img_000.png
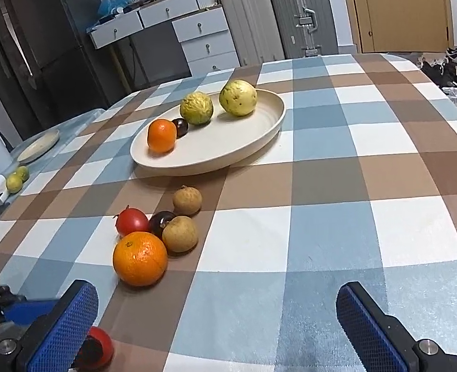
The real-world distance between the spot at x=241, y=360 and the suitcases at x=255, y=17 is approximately 1829 mm.
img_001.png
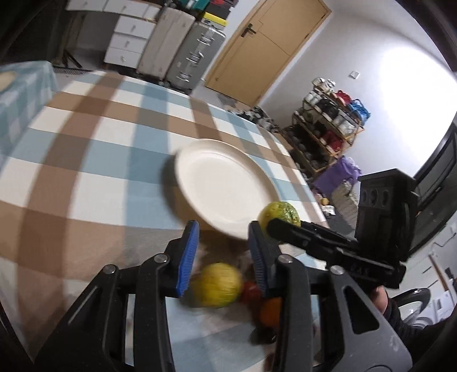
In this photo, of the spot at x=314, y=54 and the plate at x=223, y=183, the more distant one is the spot at x=314, y=54.
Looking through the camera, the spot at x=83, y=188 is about 154 mm away.
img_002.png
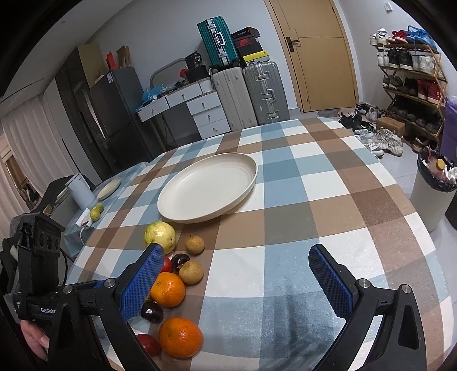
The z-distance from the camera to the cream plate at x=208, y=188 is 335 mm.
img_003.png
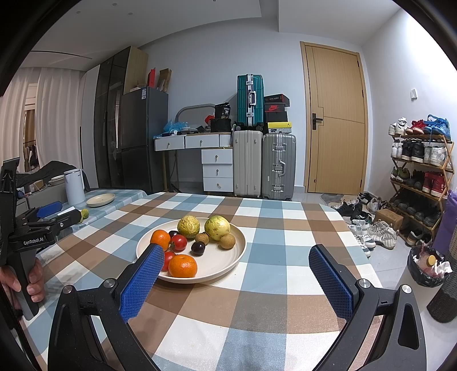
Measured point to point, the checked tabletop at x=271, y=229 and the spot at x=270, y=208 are 129 mm apart.
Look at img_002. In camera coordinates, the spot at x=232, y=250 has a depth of 212 mm.
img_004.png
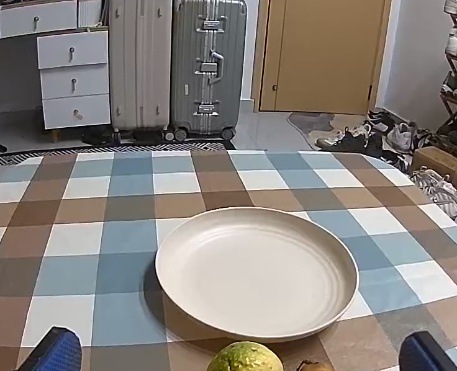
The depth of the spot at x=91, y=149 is 1784 mm.
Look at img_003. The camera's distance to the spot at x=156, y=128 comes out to 1995 mm.
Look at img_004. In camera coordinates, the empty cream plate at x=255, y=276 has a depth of 377 mm.
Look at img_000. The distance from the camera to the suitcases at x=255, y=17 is 1569 mm.
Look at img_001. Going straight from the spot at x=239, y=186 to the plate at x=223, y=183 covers 34 mm.
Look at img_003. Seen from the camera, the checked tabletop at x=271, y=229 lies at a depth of 396 mm.
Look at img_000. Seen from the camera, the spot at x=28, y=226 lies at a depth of 331 mm.
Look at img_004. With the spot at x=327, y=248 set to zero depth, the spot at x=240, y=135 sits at 1679 mm.
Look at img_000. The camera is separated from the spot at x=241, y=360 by 144 mm.
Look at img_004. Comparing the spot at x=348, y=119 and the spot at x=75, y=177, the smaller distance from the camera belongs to the spot at x=75, y=177.
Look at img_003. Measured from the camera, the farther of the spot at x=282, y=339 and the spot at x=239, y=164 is the spot at x=239, y=164.
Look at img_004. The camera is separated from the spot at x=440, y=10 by 1928 mm.
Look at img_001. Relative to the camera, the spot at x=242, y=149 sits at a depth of 415 mm.
